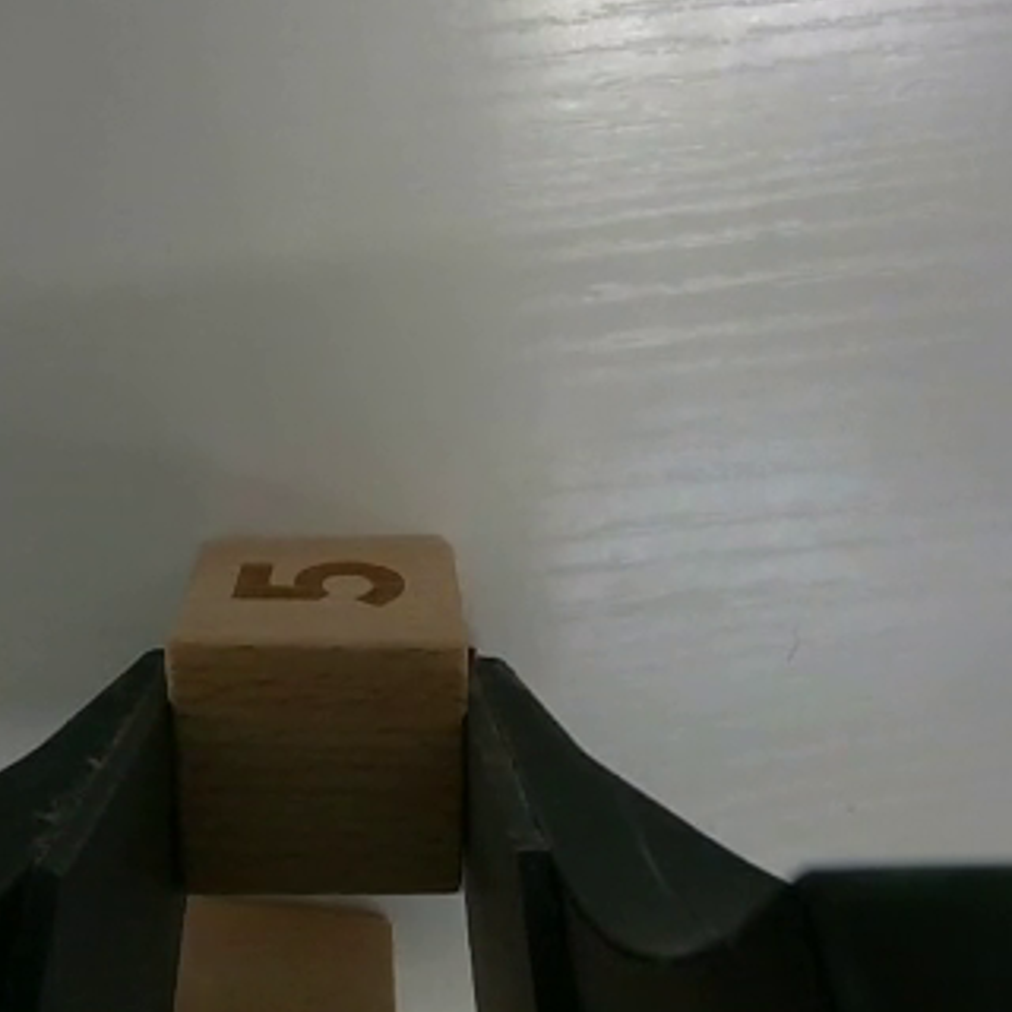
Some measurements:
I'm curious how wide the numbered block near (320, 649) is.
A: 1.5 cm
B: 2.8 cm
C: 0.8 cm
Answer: B: 2.8 cm
